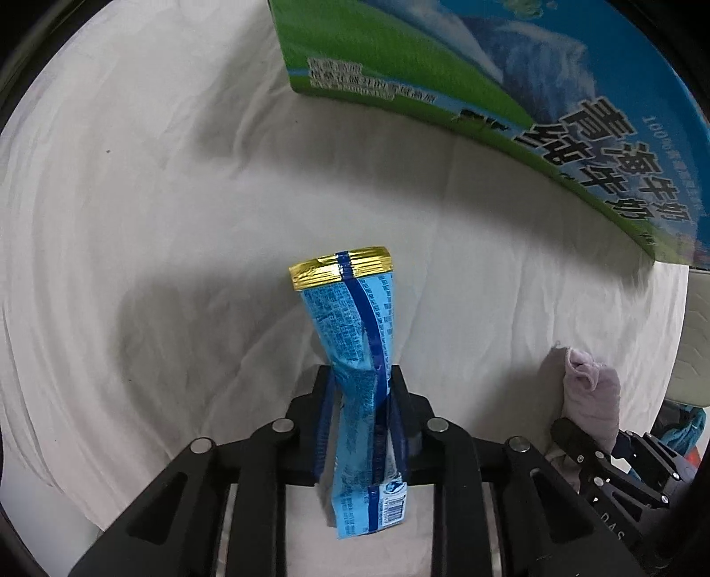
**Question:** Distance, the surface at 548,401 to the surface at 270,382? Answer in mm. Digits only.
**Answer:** 179

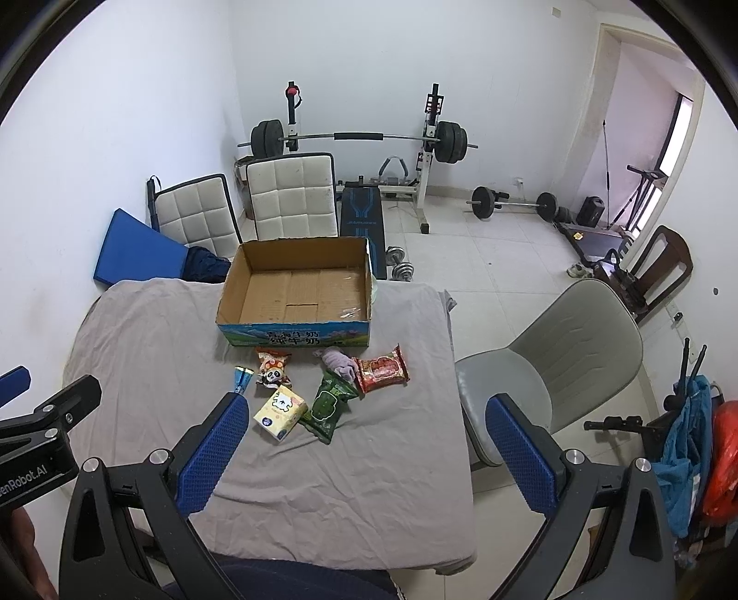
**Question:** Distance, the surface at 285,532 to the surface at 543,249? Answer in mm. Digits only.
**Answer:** 2314

